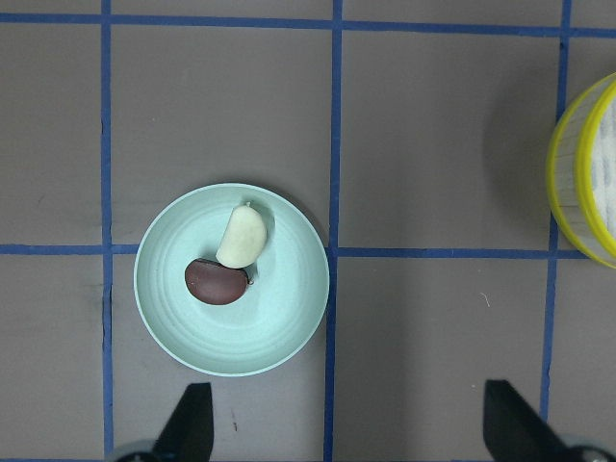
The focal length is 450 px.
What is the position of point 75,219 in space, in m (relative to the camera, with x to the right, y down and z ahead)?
(-0.253, -0.011, 0.475)

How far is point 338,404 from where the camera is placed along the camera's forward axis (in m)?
0.494

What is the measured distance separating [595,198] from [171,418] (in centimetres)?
44.0

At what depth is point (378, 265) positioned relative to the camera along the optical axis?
0.485 m

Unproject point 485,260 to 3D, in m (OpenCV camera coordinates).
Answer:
(0.190, 0.033, 0.488)

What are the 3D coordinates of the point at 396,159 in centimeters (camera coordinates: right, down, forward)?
(9.0, -7.6, 47.9)

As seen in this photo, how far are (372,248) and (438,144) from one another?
5.22 inches

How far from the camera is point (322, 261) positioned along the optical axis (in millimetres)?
468

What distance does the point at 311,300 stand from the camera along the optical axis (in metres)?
0.474

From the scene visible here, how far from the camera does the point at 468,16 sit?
471 mm

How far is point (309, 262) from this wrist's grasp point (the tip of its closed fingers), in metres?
0.315

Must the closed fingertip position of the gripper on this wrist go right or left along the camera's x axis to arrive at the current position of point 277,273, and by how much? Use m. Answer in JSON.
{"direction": "left", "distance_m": 0.049}

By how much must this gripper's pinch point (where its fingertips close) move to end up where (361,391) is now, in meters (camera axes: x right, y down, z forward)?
(0.043, 0.120, 0.333)

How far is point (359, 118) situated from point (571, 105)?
0.227 metres

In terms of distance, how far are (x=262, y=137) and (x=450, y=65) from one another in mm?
215

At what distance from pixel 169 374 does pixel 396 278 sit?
0.269m

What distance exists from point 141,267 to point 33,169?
15.9 centimetres

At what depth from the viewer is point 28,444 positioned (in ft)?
1.599

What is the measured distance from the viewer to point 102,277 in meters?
0.480

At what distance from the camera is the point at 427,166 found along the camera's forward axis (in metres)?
0.480

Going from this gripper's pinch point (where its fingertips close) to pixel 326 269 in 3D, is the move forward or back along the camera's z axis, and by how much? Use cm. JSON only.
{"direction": "forward", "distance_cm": 29.9}

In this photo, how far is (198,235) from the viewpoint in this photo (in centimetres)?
47.5
